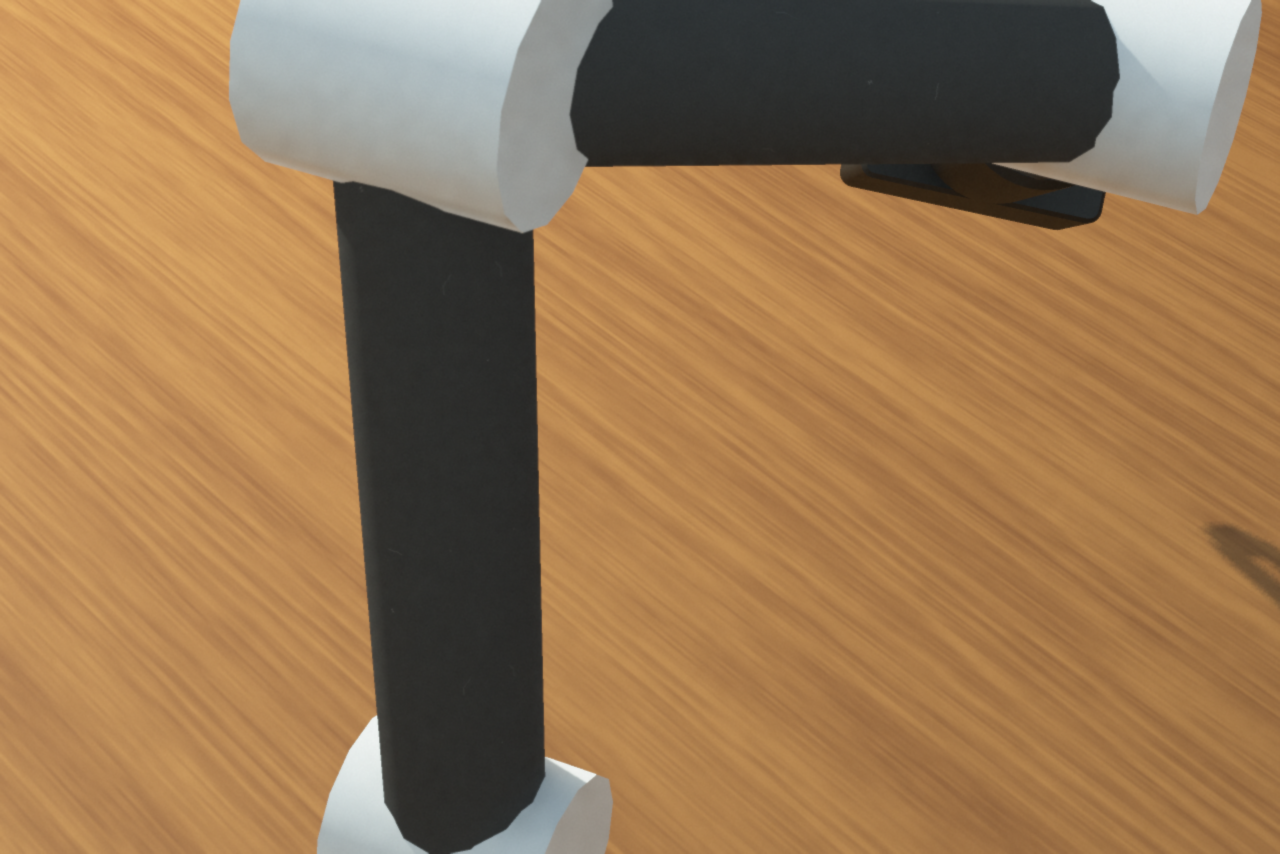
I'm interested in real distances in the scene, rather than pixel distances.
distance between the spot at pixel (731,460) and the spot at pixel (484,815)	37.0 cm
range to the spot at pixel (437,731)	72.7 cm
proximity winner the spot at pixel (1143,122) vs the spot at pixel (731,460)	the spot at pixel (1143,122)
